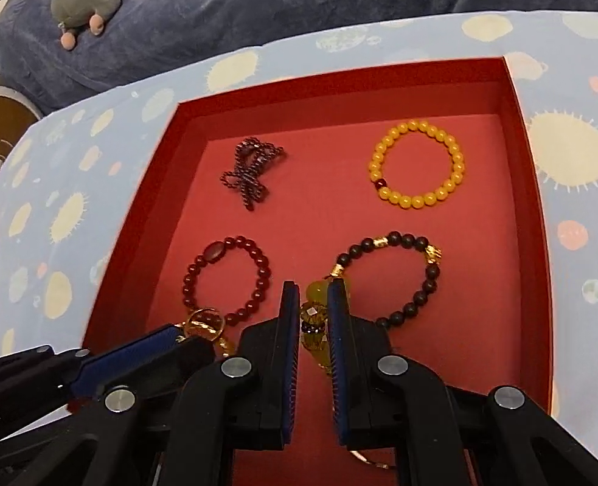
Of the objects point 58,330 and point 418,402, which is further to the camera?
point 58,330

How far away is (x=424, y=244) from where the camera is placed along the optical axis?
199 mm

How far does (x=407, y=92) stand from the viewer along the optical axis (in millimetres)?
224

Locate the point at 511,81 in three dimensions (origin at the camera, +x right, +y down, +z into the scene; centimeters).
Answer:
(11.7, -8.6, 17.1)

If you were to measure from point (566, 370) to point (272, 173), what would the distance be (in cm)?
22.7

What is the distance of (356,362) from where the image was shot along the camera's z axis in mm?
84

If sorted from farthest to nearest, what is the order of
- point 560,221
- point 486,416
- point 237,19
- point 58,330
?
point 237,19 → point 58,330 → point 560,221 → point 486,416

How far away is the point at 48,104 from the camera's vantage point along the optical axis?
1.00 meters

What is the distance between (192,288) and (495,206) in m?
0.20

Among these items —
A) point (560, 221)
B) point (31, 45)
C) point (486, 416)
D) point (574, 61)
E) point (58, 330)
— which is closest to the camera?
point (486, 416)

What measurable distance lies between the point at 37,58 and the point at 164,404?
1.27 metres

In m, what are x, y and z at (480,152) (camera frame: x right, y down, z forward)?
(0.114, -0.055, 0.213)

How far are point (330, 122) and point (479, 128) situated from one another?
0.11m

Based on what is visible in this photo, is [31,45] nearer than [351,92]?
No

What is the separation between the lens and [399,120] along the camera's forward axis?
247 mm

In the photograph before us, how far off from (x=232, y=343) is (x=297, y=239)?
7.6 centimetres

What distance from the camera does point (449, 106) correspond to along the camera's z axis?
0.741ft

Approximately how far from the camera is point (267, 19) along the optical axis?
69.1cm

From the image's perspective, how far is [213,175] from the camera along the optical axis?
291 millimetres

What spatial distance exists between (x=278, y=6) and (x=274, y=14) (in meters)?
0.02

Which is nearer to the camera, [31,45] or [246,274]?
[246,274]

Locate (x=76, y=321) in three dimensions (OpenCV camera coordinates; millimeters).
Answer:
(-191, 72, 280)

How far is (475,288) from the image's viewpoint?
183 mm
